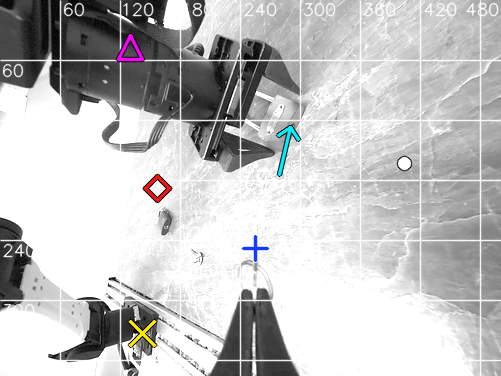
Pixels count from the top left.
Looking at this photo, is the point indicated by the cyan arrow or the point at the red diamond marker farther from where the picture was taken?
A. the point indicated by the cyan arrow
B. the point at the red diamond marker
B.

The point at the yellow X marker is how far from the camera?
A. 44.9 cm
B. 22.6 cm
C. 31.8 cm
A.

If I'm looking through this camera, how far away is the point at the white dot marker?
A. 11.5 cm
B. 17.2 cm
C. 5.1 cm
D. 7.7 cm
B.

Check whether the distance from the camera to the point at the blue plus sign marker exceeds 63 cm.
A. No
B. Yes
A.

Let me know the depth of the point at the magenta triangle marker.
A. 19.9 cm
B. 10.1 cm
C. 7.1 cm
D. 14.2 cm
D.

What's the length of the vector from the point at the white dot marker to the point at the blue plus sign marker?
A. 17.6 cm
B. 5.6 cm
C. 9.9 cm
A.

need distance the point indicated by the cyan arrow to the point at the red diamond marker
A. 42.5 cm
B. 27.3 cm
A.

